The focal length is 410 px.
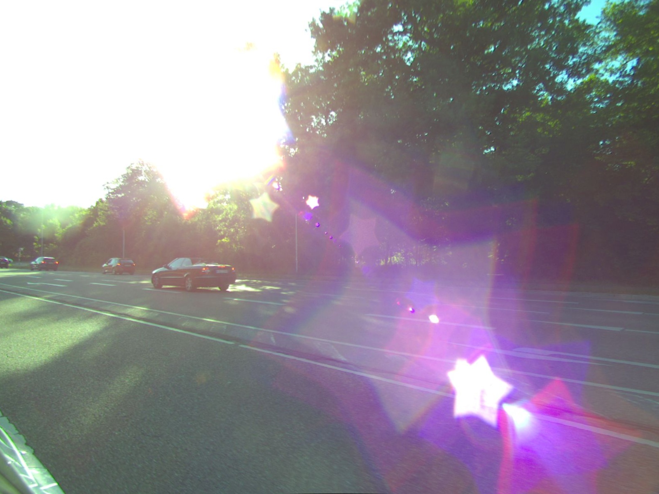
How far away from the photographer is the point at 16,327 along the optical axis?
8584 mm

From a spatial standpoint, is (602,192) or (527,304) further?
(602,192)

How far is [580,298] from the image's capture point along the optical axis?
13.7 meters

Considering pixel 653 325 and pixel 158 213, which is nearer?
pixel 653 325

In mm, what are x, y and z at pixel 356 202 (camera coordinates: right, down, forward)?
(2096, -3376, 32241)

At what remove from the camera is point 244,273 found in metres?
15.1

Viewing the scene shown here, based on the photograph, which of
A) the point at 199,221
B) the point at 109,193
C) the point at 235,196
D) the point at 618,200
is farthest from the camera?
the point at 109,193

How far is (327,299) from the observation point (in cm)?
1331

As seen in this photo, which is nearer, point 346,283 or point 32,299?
point 32,299

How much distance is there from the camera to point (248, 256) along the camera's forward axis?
38.6 m

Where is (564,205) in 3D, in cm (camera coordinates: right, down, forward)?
(1265, -216, 2174)

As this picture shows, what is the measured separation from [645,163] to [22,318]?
22.0 meters

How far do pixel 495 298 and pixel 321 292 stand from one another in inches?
254

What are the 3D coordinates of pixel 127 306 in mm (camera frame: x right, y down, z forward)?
(-5707, 1623, 11774)

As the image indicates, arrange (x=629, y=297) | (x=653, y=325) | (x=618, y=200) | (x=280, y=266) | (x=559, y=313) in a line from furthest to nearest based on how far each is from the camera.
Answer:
(x=280, y=266) → (x=618, y=200) → (x=629, y=297) → (x=559, y=313) → (x=653, y=325)

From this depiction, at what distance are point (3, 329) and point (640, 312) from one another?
563 inches

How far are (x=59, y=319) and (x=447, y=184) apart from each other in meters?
14.4

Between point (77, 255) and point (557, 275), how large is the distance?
66.4m

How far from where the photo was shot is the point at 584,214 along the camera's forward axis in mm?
19585

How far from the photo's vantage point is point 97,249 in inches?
2290

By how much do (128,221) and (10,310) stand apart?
154 ft

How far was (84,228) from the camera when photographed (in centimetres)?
6807

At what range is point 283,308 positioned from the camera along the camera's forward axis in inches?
430
